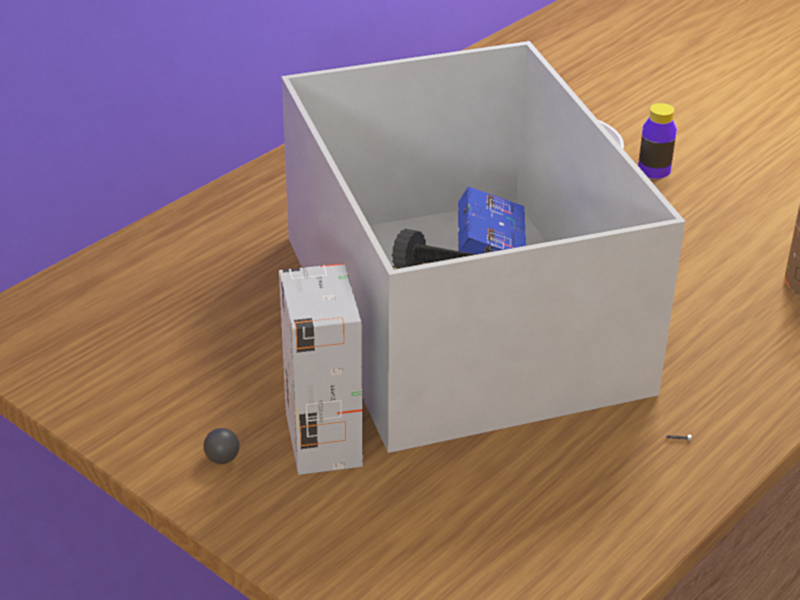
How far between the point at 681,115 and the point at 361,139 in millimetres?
539

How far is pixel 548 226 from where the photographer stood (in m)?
1.74

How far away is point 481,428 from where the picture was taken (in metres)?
1.48

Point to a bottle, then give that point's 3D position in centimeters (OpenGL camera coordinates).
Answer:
[658, 142], at (32.9, 20.1, -185.2)

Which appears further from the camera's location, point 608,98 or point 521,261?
point 608,98

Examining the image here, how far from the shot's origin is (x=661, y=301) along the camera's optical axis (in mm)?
1458

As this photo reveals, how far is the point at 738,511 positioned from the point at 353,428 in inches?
15.07

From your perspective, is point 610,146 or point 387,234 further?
point 387,234

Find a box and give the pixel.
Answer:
(322,367)

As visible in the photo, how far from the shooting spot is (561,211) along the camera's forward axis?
169.3 centimetres

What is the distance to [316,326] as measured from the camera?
1.33 m

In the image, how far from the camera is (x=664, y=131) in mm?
1846

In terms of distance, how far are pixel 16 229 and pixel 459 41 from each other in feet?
2.59

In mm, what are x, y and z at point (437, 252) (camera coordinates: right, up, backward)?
(41, 52, -1580)

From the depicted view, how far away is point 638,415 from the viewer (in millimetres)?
1510

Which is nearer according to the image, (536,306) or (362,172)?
(536,306)

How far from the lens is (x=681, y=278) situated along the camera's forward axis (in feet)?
5.60

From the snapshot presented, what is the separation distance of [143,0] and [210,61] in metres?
0.14

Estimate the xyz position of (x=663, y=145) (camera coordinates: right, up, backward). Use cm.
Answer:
(33.6, 19.7, -185.5)
